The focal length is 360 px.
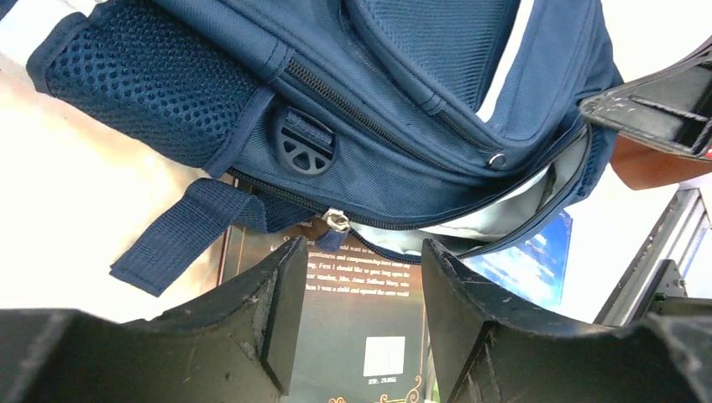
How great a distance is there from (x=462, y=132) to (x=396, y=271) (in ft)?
0.350

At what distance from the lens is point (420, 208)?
19.6cm

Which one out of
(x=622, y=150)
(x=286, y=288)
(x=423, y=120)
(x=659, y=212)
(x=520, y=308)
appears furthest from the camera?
(x=659, y=212)

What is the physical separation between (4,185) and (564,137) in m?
0.292

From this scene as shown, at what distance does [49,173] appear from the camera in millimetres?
159

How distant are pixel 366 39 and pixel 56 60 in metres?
0.108

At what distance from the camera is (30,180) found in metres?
0.155

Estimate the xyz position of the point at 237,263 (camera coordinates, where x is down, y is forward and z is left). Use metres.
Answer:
(0.033, 0.192, 0.066)

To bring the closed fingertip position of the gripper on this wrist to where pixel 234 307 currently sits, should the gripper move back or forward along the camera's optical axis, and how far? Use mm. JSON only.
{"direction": "back", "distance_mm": 70}

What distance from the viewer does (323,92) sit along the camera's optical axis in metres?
0.144

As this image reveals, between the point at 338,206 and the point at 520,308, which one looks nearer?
the point at 520,308

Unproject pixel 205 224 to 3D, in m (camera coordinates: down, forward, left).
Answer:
(0.010, 0.162, 0.070)

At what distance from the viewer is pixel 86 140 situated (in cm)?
16.8

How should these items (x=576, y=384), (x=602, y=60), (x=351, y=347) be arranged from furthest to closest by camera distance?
1. (x=602, y=60)
2. (x=351, y=347)
3. (x=576, y=384)

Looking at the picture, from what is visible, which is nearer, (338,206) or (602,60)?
(338,206)

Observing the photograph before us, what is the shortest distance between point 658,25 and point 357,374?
70.5 centimetres

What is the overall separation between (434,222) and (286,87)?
102 mm

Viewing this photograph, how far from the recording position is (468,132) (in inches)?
7.15

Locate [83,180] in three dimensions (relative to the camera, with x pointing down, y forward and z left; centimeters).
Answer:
(-1.0, 16.5, 12.8)

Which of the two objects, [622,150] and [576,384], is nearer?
[576,384]

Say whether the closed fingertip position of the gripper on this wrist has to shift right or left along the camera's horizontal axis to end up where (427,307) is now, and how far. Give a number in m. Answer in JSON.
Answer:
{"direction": "right", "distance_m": 0.023}

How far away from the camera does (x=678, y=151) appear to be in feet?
0.839

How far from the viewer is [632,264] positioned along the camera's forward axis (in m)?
0.459

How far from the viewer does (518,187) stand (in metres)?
0.217

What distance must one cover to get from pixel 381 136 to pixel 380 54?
0.035 metres

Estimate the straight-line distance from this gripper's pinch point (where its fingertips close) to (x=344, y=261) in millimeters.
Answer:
77

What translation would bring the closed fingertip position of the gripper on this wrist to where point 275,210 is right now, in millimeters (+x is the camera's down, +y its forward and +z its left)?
(-15, 39, 45)
